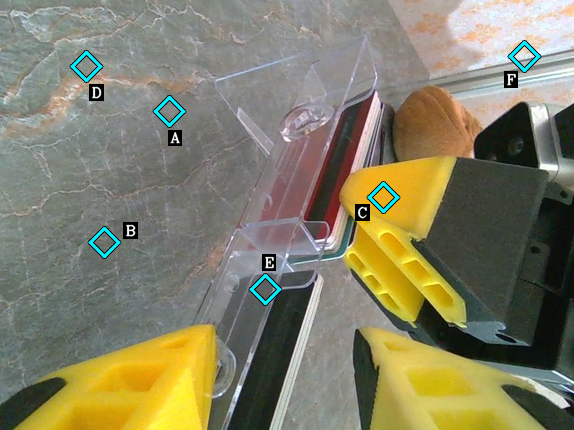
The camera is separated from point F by 62.8 centimetres.
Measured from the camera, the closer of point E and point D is point E.
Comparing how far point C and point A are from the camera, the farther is point A.
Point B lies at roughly 15.9 centimetres from the camera.
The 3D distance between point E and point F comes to 74.9 centimetres.
